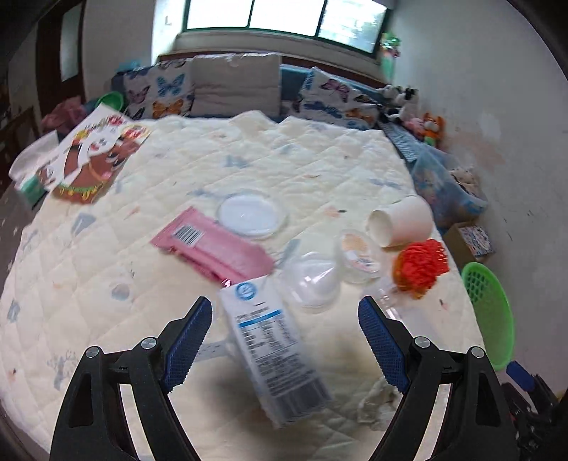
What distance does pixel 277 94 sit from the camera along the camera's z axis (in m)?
1.22

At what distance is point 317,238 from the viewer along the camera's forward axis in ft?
0.92

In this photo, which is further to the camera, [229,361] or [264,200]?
[264,200]

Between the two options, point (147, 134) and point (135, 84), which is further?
point (135, 84)

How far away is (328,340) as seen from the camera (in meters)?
0.20

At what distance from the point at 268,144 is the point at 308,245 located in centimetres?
25.2

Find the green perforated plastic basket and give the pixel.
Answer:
[492,316]

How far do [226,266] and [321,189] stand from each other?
0.709ft

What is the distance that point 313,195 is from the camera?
33.3 centimetres

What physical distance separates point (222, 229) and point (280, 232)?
0.253 ft

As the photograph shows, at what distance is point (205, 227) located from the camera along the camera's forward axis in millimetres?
225

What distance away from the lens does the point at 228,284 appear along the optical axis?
0.641ft

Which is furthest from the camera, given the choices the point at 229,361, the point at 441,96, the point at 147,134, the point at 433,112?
the point at 433,112

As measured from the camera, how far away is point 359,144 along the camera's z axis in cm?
48.6

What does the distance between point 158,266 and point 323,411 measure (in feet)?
0.75

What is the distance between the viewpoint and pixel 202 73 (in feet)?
3.47

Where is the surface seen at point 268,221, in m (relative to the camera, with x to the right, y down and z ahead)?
(-0.019, -0.026, 0.284)

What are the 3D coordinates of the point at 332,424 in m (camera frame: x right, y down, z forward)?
(0.046, 0.170, 0.146)
